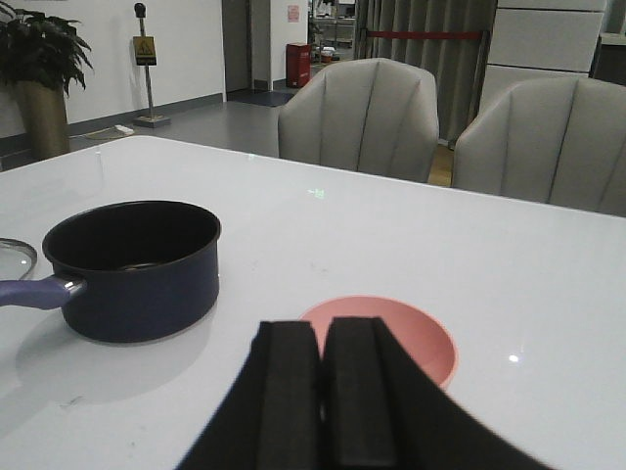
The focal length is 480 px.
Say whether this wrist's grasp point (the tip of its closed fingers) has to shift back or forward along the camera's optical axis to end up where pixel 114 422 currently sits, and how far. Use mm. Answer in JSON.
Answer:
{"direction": "forward", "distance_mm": 265}

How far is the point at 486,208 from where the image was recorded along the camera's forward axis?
2.708 ft

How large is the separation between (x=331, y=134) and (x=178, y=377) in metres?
1.12

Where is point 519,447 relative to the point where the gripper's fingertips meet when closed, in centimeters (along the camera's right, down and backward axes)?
(15.7, 13.9, -25.5)

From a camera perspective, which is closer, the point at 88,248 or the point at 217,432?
the point at 217,432

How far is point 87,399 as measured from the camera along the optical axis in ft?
1.32

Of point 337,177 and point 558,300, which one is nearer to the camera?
point 558,300

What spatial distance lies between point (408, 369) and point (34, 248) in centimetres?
67.2

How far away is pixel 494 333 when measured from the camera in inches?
19.83

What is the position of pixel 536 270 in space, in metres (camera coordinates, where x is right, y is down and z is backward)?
(0.294, 0.061, -0.631)

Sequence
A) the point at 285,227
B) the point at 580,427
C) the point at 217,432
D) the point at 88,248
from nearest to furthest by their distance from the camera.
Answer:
1. the point at 217,432
2. the point at 580,427
3. the point at 88,248
4. the point at 285,227

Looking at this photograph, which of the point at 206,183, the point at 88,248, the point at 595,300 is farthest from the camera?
the point at 206,183

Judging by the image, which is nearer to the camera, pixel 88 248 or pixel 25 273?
pixel 88 248

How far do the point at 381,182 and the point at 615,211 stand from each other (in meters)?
0.61

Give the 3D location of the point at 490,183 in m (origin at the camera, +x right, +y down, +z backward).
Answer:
(0.462, -0.103, -1.241)

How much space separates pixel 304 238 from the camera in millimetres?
693

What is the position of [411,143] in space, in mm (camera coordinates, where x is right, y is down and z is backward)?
(274, -218, -1310)

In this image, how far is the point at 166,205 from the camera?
0.58 metres

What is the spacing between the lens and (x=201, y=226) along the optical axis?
0.56m

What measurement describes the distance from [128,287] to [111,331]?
0.06m

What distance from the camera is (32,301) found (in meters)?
0.40

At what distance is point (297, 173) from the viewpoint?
963 millimetres

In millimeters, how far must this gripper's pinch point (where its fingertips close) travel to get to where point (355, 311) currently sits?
340

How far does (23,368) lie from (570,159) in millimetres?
1208

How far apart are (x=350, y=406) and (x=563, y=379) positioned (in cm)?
44.2

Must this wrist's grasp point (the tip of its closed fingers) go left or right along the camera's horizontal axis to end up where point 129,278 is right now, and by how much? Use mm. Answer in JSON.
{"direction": "left", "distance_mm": 164}

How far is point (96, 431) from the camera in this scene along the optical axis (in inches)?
14.72
